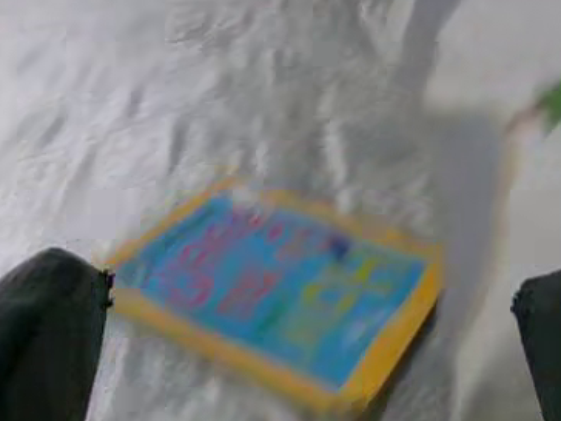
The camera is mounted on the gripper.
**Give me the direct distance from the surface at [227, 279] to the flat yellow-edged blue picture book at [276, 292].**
approx 3.6 centimetres

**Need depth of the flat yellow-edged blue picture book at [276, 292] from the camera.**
Roughly 41.2 centimetres.

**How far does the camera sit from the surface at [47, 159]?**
59.4 centimetres.

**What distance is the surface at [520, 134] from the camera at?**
34.4 centimetres or so.

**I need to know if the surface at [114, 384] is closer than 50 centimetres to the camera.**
Yep

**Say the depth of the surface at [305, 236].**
47.6 centimetres or so.

